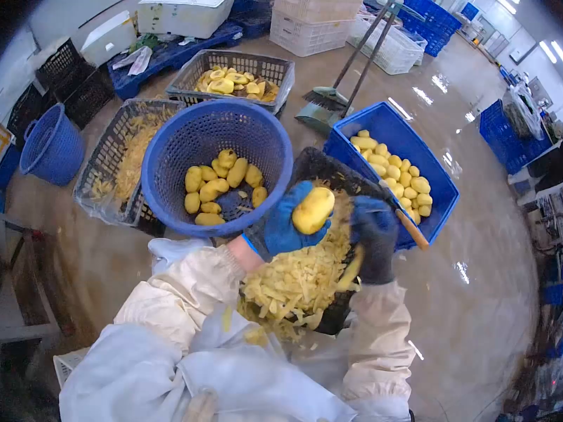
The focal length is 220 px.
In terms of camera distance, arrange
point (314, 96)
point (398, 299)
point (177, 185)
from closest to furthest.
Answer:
1. point (398, 299)
2. point (177, 185)
3. point (314, 96)

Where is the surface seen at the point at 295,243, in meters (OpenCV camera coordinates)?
(0.026, 0.058, 0.387)

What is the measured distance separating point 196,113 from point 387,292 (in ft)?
2.429

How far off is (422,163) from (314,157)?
0.646 meters

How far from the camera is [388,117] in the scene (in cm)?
91.2

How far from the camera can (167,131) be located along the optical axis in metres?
0.597

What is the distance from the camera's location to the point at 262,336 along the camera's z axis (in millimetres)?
516

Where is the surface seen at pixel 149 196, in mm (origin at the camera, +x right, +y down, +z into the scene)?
(-363, -45, 518)

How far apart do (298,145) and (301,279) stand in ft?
2.156

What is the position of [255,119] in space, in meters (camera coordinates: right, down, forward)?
(-0.086, -0.302, 0.669)

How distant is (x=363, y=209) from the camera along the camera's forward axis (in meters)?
0.339

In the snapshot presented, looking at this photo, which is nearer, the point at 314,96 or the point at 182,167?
the point at 182,167

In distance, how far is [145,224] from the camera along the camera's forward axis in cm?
70.2

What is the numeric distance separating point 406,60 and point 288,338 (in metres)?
2.123

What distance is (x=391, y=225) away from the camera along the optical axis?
329 mm

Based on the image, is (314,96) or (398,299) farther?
(314,96)

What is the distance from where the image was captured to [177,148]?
70.1 centimetres

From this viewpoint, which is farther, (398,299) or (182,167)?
(182,167)

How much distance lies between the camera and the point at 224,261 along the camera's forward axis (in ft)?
1.066

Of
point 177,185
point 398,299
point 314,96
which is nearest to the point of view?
point 398,299

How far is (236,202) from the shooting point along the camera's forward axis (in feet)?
3.010

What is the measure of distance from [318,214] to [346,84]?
166.4 centimetres

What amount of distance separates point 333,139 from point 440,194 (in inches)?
24.14
